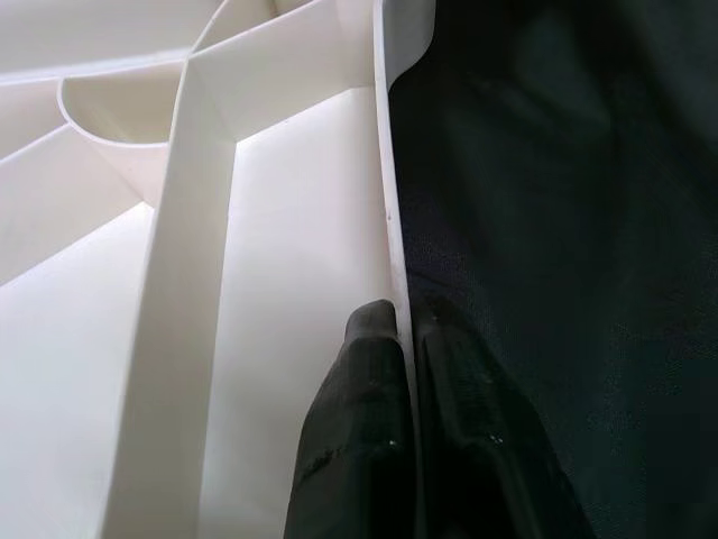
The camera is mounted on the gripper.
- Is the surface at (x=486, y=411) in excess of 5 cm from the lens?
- yes
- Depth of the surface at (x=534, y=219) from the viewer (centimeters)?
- 17.7 cm
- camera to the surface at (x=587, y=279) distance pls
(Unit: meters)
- 0.162 m
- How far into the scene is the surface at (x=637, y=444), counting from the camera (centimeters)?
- 13.7 cm
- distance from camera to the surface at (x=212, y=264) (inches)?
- 5.9 in
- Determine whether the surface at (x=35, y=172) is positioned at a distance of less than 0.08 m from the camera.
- no
